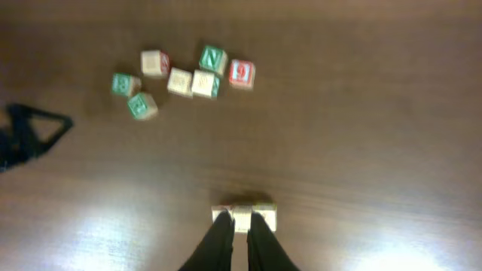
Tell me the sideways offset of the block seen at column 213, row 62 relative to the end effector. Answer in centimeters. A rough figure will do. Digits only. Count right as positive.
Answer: -4
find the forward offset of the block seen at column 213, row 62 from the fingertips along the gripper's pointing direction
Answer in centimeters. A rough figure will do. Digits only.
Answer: 29
